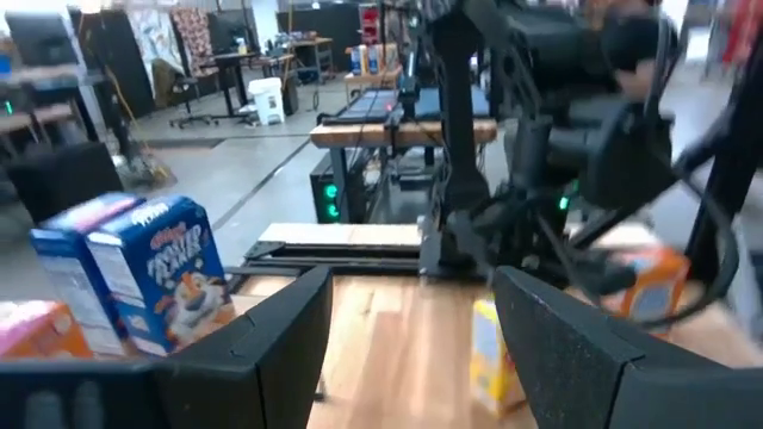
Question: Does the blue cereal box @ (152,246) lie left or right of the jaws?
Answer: Left.

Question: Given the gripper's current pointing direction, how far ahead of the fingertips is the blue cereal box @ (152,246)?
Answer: Approximately 15.5 cm.

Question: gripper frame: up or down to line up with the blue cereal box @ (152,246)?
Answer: Down.

